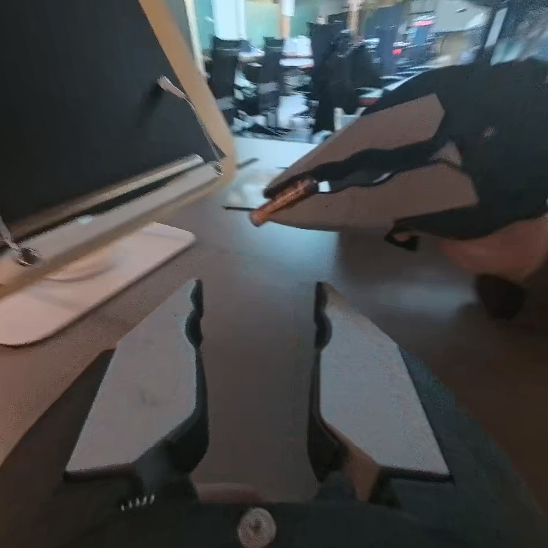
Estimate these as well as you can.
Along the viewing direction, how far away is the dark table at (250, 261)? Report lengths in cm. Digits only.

34.9

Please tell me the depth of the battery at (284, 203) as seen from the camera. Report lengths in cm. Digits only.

17.5

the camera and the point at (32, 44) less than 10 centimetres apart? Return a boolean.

false

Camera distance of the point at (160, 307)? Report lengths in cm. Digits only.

10.8

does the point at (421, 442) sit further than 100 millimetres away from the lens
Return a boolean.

false

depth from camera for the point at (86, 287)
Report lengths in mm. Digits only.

303

